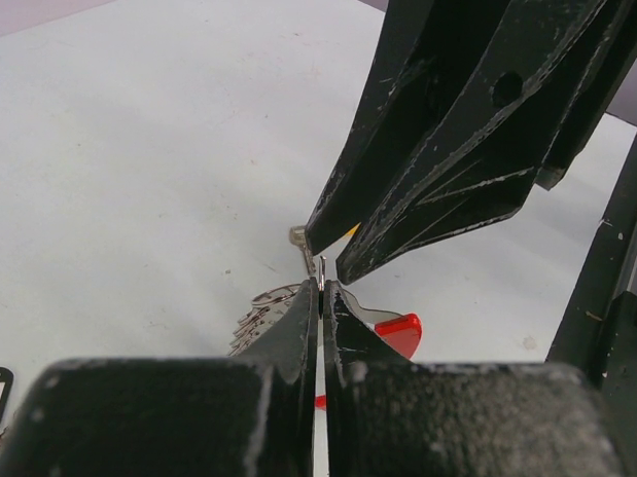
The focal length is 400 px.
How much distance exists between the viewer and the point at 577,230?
41.4cm

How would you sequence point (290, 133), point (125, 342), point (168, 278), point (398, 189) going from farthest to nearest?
point (290, 133) → point (168, 278) → point (125, 342) → point (398, 189)

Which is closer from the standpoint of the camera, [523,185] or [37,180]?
[523,185]

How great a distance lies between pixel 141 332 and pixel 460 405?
30.7 cm

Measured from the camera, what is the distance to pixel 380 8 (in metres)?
0.715

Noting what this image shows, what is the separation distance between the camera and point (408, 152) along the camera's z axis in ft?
0.514

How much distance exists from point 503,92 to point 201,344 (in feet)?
0.858

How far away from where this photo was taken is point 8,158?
385 mm

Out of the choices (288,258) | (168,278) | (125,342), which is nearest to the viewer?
(125,342)

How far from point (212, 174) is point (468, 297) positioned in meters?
0.269

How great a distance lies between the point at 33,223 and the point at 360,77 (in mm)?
410

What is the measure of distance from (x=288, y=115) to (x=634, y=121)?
0.539 m

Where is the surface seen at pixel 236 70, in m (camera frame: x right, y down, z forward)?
(-0.105, -0.215, 0.514)

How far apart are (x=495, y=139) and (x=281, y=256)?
0.235 metres

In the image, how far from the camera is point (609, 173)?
18.80 inches

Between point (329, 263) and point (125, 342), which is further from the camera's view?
point (329, 263)

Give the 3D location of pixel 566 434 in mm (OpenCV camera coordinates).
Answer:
(19, 15, 31)

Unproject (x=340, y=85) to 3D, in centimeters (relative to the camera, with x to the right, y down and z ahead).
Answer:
(2.8, -19.7, 51.9)

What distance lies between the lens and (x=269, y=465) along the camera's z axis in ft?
0.137

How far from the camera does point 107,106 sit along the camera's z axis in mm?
446

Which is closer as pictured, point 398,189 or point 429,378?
point 429,378

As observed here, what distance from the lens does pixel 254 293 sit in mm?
327

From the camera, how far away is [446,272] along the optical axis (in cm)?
36.1
